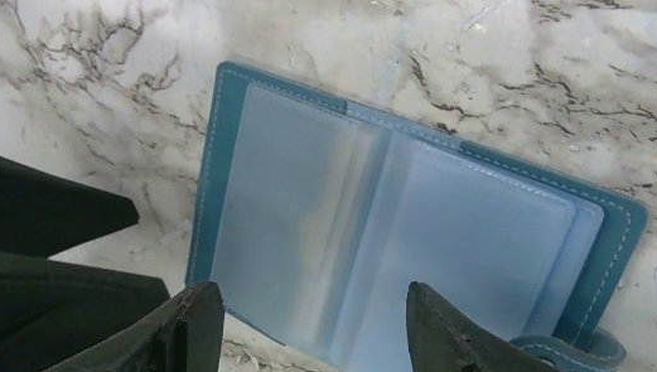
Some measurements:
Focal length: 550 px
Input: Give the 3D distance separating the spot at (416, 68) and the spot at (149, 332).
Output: 12.3cm
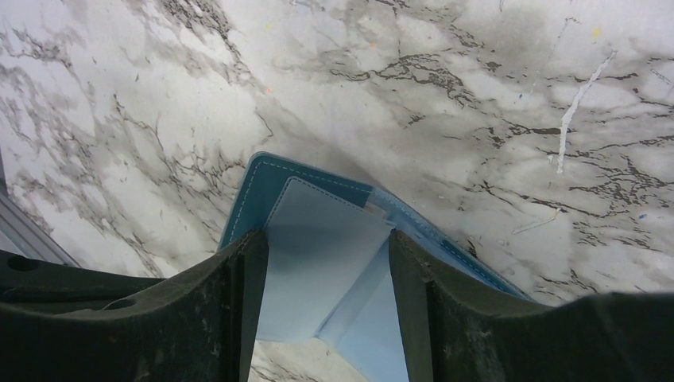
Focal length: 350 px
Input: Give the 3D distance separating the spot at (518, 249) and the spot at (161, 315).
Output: 13.5cm
